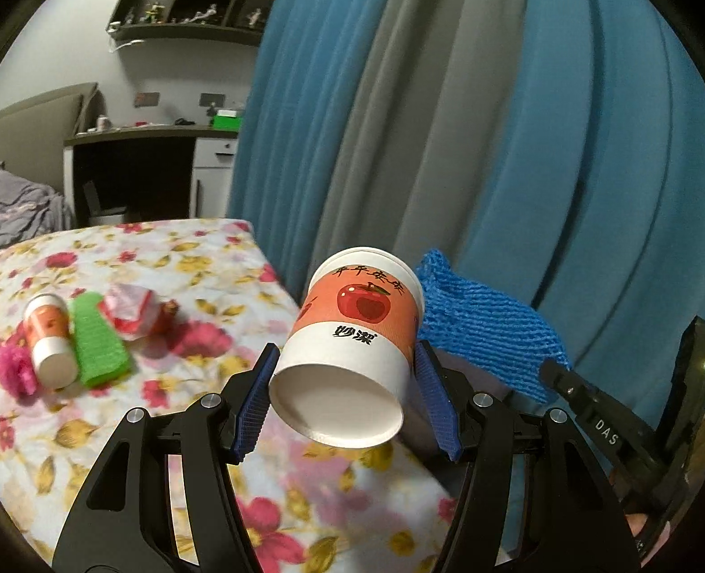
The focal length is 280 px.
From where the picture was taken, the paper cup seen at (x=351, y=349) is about 9.0 cm away.
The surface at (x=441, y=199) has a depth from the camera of 40.5 cm.
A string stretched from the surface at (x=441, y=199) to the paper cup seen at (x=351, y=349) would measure 38.0 cm.
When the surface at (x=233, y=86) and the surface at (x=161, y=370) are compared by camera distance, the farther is the surface at (x=233, y=86).
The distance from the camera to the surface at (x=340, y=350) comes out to 8.9 cm.
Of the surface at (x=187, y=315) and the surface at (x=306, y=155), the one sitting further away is the surface at (x=306, y=155).
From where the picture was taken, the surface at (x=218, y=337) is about 28.9 cm away.
